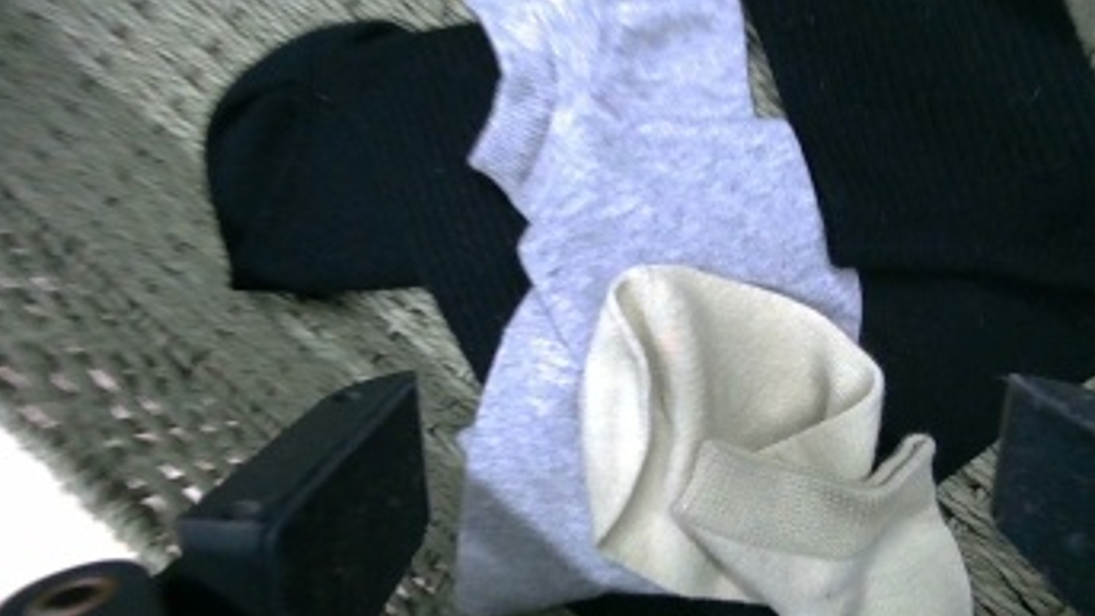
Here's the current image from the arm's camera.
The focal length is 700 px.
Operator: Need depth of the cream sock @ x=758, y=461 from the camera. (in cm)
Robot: approx. 15.5 centimeters
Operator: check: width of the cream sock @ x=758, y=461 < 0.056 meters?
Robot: no
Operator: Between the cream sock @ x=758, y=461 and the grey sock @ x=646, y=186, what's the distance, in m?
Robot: approx. 0.071 meters
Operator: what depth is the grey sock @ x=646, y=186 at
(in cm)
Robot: approx. 16.9 centimeters
